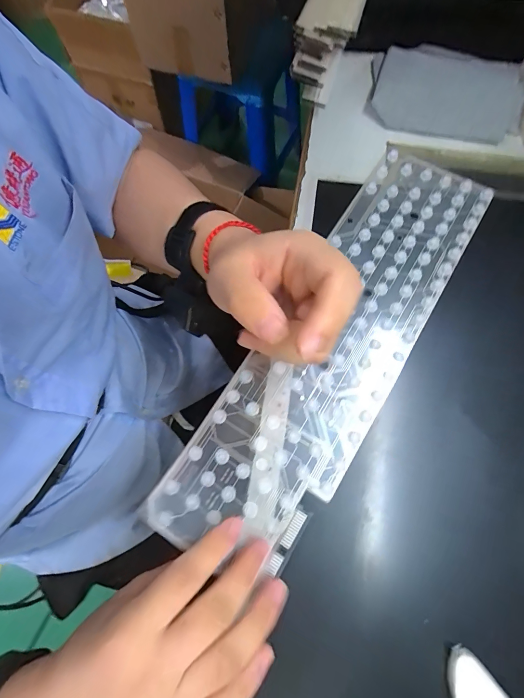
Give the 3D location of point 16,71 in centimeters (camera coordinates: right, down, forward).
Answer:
(-15.3, -17.3, 20.8)

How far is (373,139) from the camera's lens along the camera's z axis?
37.2 cm

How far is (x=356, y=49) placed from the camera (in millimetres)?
389

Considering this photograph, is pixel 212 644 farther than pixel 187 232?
No

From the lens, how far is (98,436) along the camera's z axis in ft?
1.069

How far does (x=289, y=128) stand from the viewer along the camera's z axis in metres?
1.191

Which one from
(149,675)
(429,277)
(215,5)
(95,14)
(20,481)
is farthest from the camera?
(95,14)

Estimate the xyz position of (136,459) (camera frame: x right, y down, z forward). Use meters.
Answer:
(-0.139, 0.122, 0.367)

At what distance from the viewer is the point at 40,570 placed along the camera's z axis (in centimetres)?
40.2

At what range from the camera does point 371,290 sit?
293 millimetres

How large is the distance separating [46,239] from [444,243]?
0.326 meters

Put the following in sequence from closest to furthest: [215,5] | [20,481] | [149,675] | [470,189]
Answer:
[149,675] → [20,481] → [470,189] → [215,5]

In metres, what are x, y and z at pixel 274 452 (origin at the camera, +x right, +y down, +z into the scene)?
(0.009, 0.078, 0.253)

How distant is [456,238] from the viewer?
1.012 ft

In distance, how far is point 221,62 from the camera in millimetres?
796

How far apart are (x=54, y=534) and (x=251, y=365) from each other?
0.303 meters

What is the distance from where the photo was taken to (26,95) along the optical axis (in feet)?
0.700

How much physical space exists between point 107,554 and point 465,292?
0.506m

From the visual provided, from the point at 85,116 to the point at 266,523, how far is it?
0.346 metres

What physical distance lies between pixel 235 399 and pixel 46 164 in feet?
0.708

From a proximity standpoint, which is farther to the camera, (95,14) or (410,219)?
(95,14)

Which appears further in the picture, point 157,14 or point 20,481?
point 157,14

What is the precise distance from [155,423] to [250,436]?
168 millimetres
